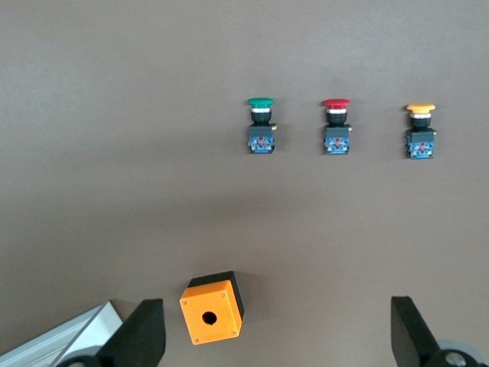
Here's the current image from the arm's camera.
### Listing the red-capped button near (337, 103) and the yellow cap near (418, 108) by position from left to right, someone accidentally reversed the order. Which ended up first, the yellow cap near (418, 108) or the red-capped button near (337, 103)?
the yellow cap

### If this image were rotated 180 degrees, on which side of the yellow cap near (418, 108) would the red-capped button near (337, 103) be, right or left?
right

